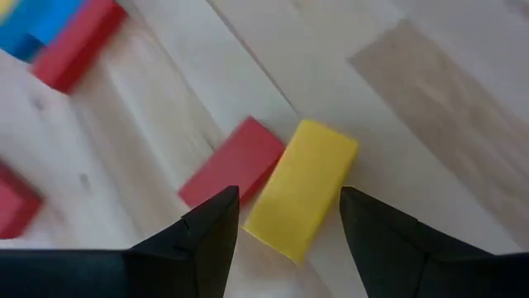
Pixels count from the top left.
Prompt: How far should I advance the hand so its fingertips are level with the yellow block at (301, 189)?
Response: To be level with the yellow block at (301, 189), the gripper must still advance 0.4 inches.

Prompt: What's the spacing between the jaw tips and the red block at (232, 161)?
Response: The gap from the gripper tips to the red block at (232, 161) is around 1.8 inches.

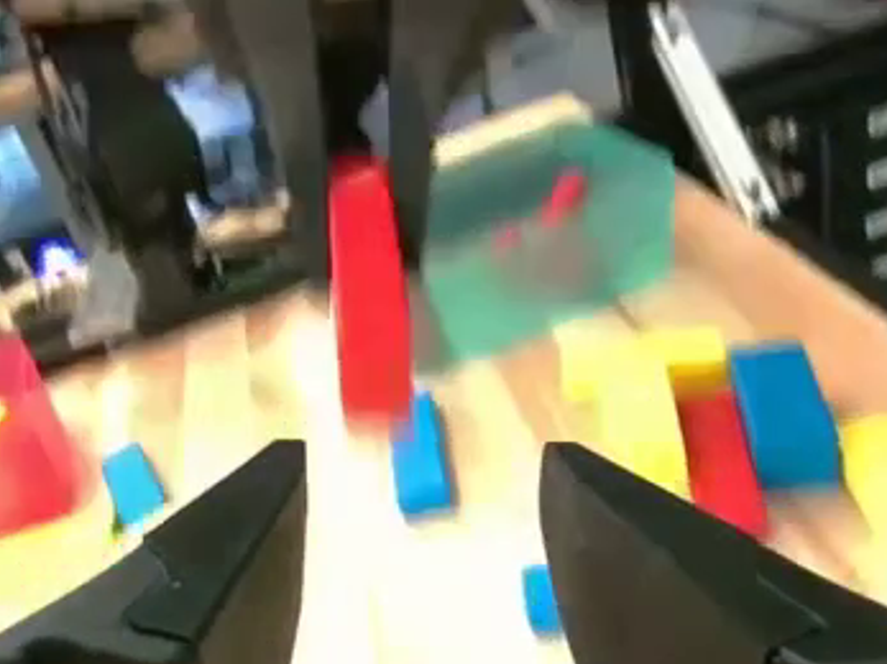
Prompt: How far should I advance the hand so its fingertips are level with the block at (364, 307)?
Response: To be level with the block at (364, 307), the gripper must still advance 2.2 inches.

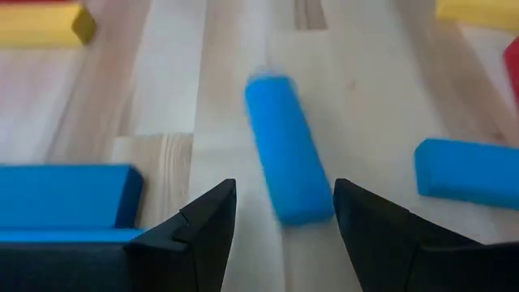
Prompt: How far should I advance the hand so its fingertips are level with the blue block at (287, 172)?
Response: To be level with the blue block at (287, 172), the gripper must still advance 0.4 inches.

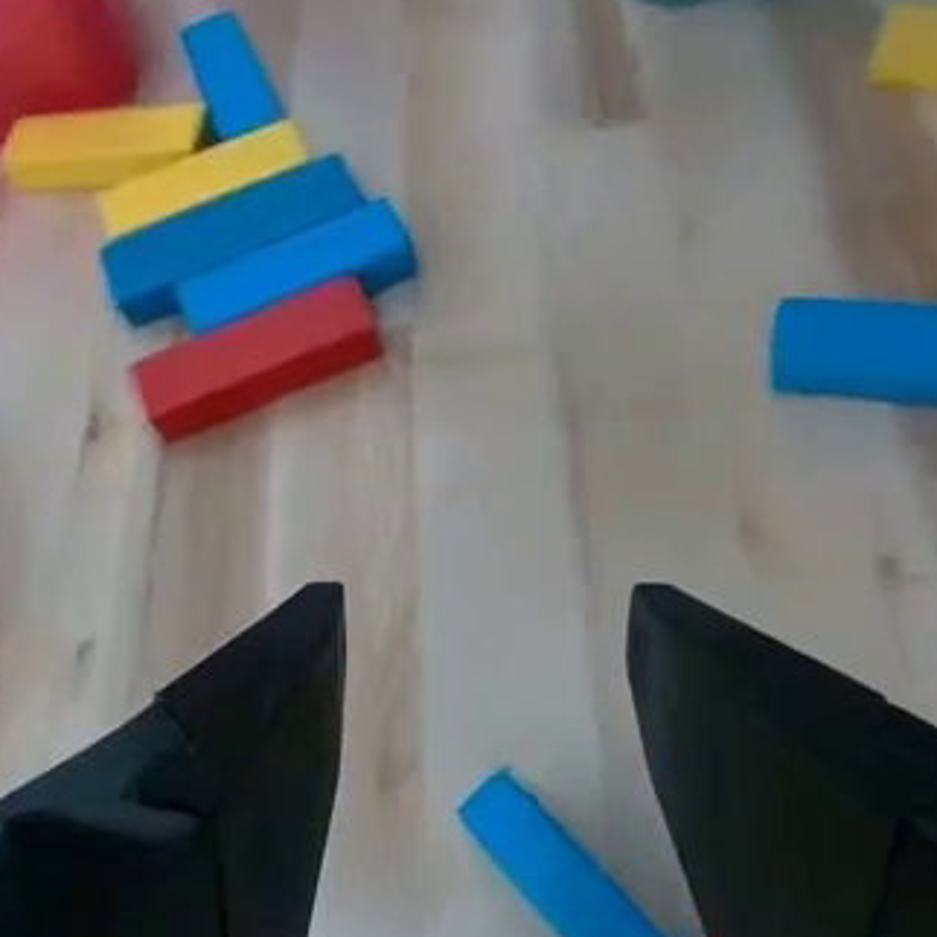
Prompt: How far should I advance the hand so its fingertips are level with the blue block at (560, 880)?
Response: To be level with the blue block at (560, 880), the gripper must still advance 2.2 inches.

